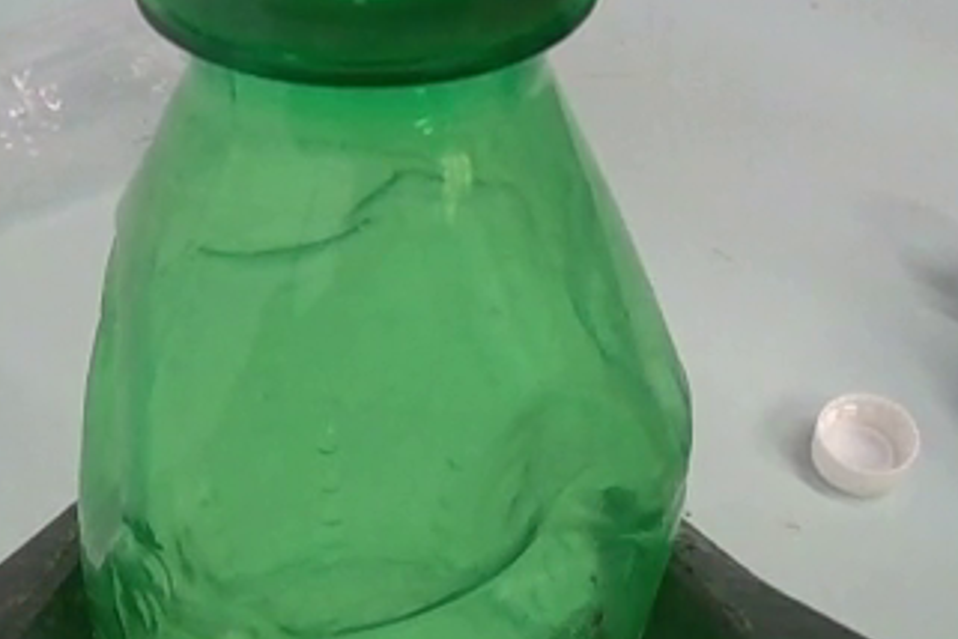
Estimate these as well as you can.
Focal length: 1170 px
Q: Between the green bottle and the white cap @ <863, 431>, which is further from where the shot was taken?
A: white cap
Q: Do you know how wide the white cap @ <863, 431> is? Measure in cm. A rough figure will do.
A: 3
